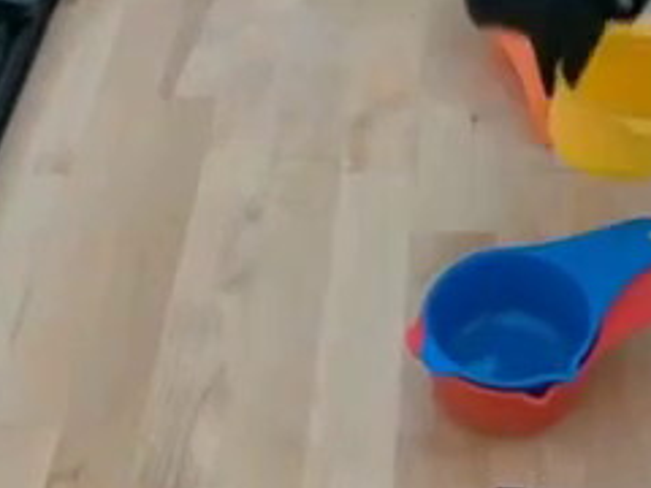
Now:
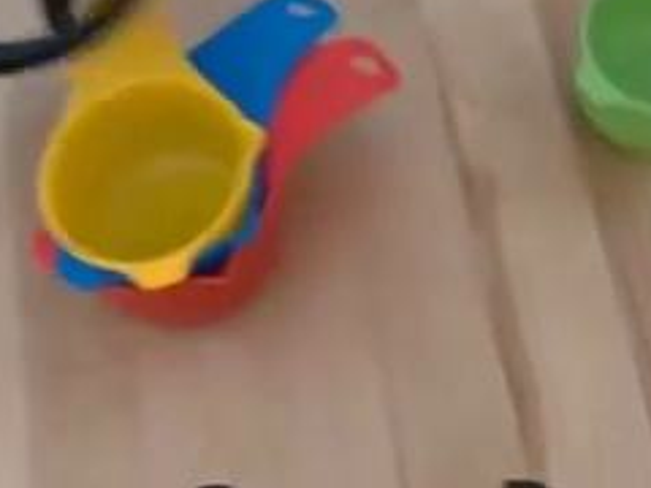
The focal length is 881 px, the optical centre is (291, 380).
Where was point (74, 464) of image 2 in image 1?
out of view
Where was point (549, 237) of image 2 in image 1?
out of view
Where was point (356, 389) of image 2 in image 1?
out of view
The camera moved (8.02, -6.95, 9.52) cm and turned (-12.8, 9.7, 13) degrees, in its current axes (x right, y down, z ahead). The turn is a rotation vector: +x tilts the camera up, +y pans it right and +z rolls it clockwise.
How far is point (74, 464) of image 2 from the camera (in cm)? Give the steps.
In image 1: out of view, so can't triangulate
Depth ≈ 34.2 cm
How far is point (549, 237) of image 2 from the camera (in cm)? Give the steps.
In image 1: out of view, so can't triangulate
Depth ≈ 34.4 cm
